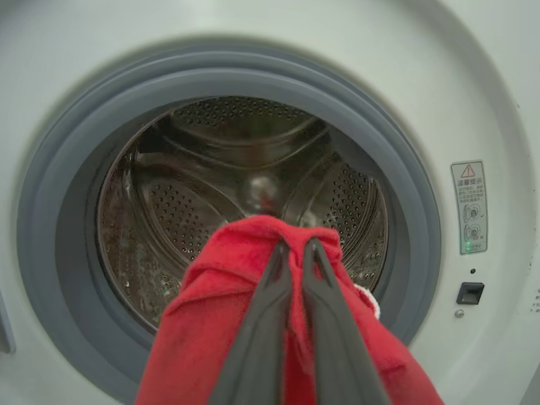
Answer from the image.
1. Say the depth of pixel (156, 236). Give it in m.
That's 0.495 metres.
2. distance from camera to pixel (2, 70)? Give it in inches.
Its depth is about 6.6 inches.
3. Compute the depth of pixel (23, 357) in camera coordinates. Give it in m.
Close to 0.230 metres.
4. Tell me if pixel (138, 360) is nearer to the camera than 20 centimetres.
no
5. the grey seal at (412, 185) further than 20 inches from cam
no
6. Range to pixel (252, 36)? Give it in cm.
The camera is 16.1 centimetres from pixel (252, 36).
